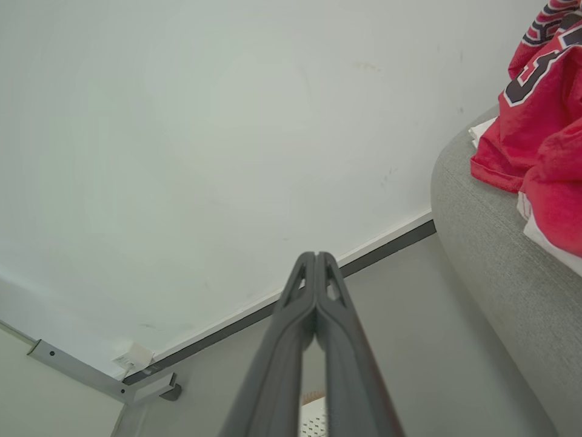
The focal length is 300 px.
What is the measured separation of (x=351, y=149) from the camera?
634mm

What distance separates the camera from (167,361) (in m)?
1.007

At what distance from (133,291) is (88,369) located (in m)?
0.251

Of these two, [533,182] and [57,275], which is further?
[57,275]

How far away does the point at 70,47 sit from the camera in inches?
22.14

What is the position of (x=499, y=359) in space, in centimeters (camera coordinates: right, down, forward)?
(34.9, 23.5, 43.6)

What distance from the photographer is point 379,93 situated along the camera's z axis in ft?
1.891

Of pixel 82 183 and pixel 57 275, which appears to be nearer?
pixel 82 183

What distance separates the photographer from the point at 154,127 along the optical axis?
0.629 m

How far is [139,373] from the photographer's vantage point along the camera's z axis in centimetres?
101.4

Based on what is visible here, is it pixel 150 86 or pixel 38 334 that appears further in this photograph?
pixel 38 334

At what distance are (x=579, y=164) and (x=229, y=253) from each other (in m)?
0.721

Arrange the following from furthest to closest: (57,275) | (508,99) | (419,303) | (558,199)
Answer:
(57,275) > (419,303) > (508,99) > (558,199)

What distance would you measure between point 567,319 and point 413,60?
1.702ft

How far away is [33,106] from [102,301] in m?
0.541

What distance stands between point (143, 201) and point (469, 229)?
2.219 ft

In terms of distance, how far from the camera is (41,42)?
560mm

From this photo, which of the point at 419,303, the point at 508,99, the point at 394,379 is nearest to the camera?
the point at 508,99

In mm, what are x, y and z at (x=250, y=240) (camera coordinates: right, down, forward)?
(-103, 56, 761)

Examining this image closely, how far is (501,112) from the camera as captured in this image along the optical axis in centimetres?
25.4

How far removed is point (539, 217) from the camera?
0.170 metres

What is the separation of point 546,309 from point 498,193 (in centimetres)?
11.8

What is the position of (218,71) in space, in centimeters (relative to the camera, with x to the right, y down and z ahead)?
(-13.2, -26.9, 57.3)
